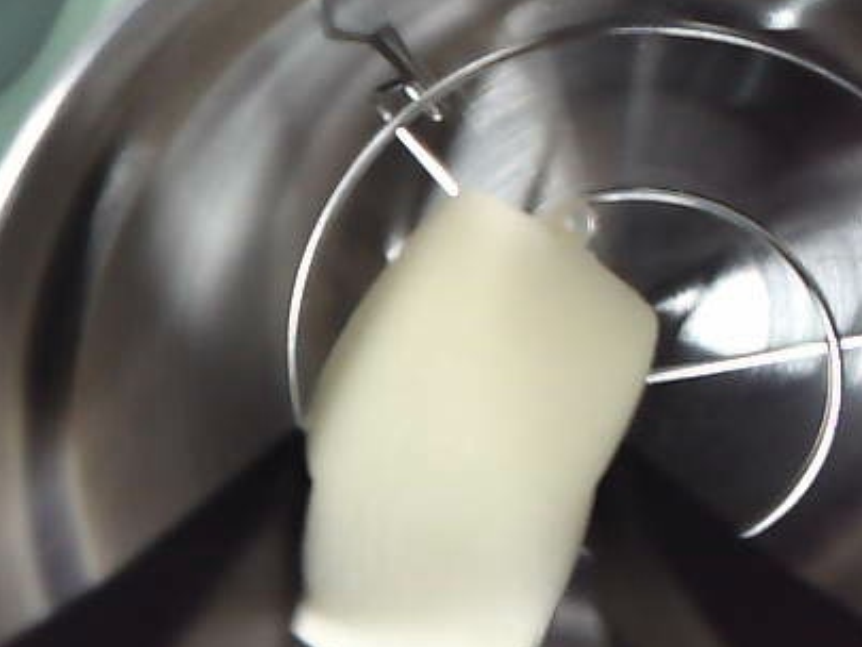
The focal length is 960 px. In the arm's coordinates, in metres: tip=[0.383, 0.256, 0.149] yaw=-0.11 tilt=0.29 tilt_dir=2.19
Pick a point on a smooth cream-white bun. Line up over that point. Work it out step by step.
Smooth cream-white bun: at (471, 445)
Spot straight below the gripper: (452, 459)
Offset right in the image ≈ 0.005 m
Offset up in the image ≈ 0.009 m
Image right, in the arm's axes = (cos(yaw), sin(yaw)) = (cos(-0.11), sin(-0.11)) = (0.994, -0.110)
Image up, in the arm's axes = (-sin(yaw), cos(yaw)) = (0.110, 0.994)
Move = offset right * image right + offset up * image up = 0.005 * (0.994, -0.110) + 0.009 * (0.110, 0.994) = (0.006, 0.008) m
New position = tip + move = (0.383, 0.256) + (0.006, 0.008) = (0.389, 0.264) m
Distance to move = sqrt(0.006^2 + 0.008^2) = 0.010 m
Lined up before moving (within 0.02 m)? 0.010 < 0.02, so yes
